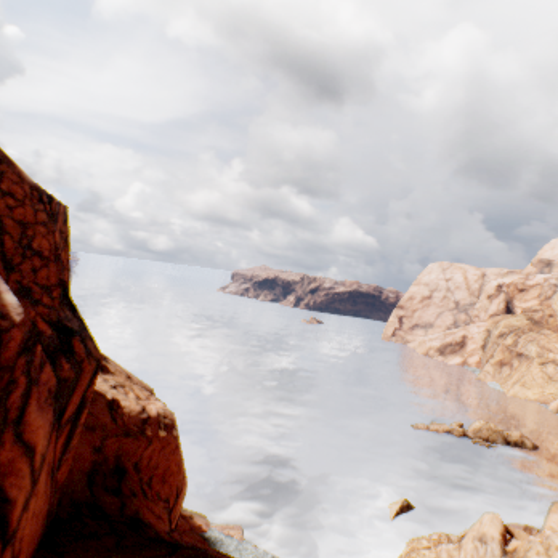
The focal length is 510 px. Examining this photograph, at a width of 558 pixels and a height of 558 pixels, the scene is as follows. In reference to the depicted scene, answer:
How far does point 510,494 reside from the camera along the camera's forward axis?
5626 cm

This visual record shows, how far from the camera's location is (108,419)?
16.6 meters

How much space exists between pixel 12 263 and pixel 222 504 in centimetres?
4219

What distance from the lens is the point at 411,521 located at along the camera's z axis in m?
47.7

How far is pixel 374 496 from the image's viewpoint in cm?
5197

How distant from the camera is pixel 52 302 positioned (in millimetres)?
10076

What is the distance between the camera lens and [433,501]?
5250 cm

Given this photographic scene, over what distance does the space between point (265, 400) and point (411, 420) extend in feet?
73.2

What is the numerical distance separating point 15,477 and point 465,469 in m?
63.4

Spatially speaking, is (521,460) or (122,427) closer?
(122,427)

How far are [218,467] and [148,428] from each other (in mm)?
39027

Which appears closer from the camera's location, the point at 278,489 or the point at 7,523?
the point at 7,523

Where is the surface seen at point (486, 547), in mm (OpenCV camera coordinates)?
(13812, 17509, 34926)

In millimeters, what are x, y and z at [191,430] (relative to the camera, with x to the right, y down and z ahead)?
(-10197, 17740, 63602)

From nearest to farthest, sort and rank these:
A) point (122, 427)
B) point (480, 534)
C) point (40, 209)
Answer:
point (40, 209)
point (122, 427)
point (480, 534)

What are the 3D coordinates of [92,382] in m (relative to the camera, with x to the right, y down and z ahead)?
(-3.93, 2.14, 11.33)

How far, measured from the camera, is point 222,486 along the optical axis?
50.1m

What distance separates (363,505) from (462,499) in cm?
1159

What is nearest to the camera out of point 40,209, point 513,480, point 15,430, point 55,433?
point 15,430

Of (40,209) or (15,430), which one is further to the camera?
(40,209)

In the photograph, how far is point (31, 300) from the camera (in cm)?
947

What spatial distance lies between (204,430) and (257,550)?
2530cm

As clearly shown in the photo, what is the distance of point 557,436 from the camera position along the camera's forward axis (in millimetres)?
80065
